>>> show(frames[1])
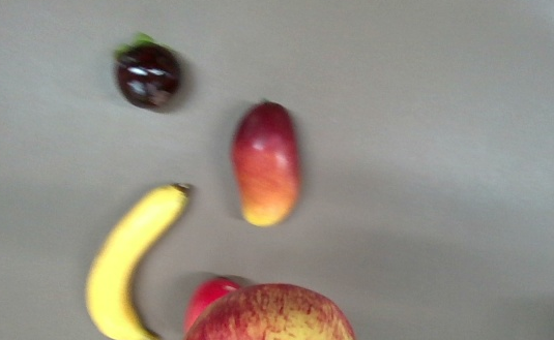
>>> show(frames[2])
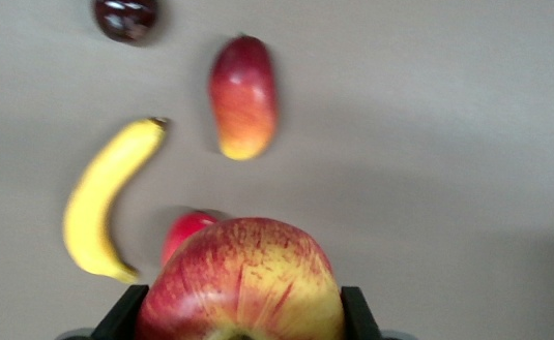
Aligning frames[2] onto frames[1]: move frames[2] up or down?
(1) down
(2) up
1
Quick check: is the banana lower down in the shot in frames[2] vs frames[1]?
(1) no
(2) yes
1
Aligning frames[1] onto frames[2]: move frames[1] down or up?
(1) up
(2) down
1
